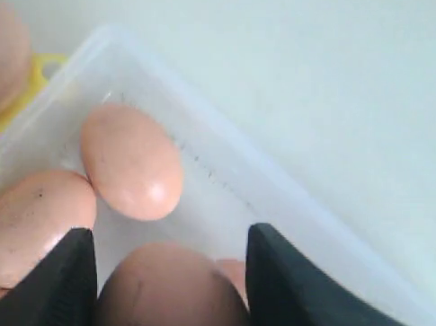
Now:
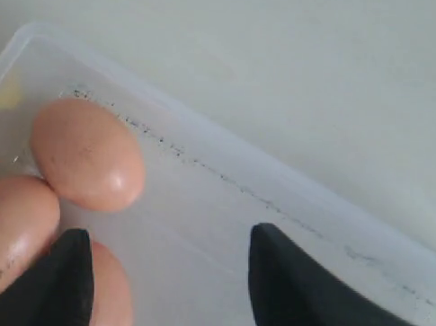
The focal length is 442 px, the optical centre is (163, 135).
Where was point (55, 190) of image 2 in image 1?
[96, 191]
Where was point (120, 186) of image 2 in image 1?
[158, 196]
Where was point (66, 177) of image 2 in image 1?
[112, 177]
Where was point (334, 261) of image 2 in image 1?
hidden
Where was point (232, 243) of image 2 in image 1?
hidden
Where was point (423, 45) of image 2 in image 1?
out of view
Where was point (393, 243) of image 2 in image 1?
[400, 292]
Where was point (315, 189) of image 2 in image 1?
[336, 228]
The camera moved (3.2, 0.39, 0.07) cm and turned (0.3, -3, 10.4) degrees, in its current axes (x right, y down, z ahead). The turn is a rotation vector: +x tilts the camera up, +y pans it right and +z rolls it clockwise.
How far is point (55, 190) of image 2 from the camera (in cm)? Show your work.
Match in image 1: (96, 191)
Lens distortion: small
With the camera's turn undone = (96, 191) rotated by (-0.3, 3, -10.4) degrees = (131, 202)
Disparity in x = 131 - 55 = 76 px
Pixels from centre = 131 - 163 = -32 px
Depth = (focal length × move right - pixels from centre × move ahead) / disparity = (442 × 3.2 - (-32) × 0.07) / 76 = (1414.4 - (-2.24)) / 76 = 1416.64 / 76 = 18.6 cm
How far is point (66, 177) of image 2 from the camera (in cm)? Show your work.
Match in image 1: (112, 177)
Lens distortion: small
With the camera's turn undone = (112, 177) rotated by (-0.3, 3, -10.4) degrees = (144, 186)
Disparity in x = 144 - 66 = 78 px
Pixels from centre = 144 - 163 = -19 px
Depth = (focal length × move right - pixels from centre × move ahead) / disparity = (442 × 3.2 - (-19) × 0.07) / 78 = (1414.4 - (-1.33)) / 78 = 1415.73 / 78 = 18.2 cm
